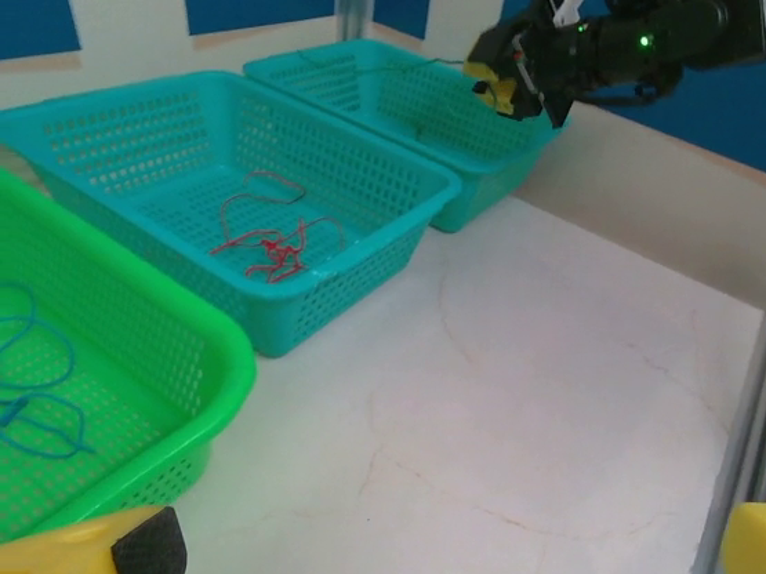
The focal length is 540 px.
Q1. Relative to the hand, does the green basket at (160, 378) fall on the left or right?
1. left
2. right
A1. 1. left

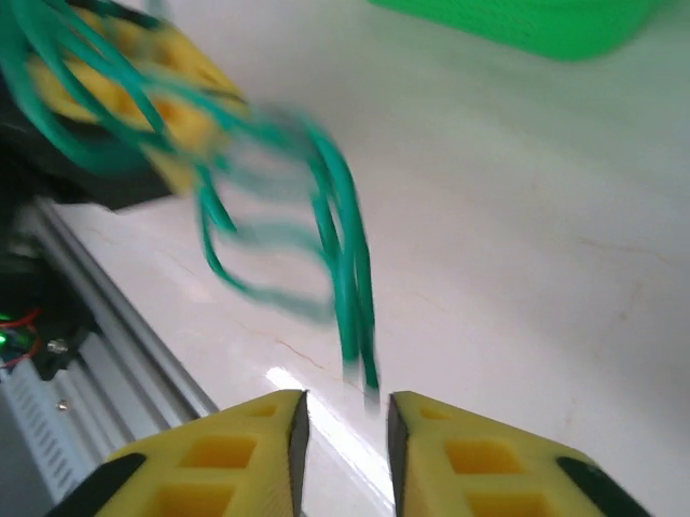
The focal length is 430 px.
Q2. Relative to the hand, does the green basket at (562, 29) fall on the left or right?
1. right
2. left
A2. 1. right

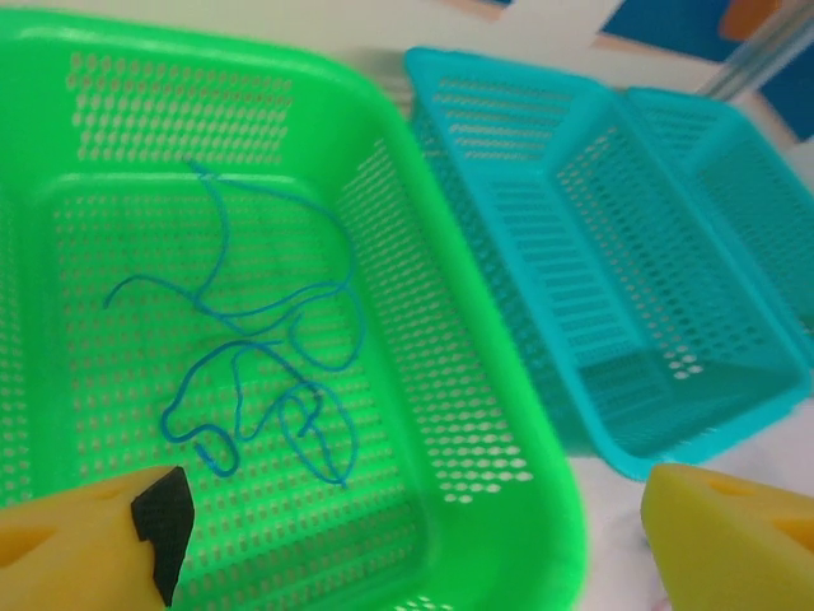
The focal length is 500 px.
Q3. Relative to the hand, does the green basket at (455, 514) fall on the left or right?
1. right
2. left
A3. 1. right

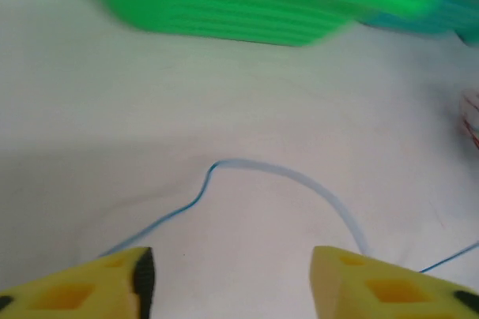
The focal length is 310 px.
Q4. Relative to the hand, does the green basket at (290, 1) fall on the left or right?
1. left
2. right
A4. 2. right

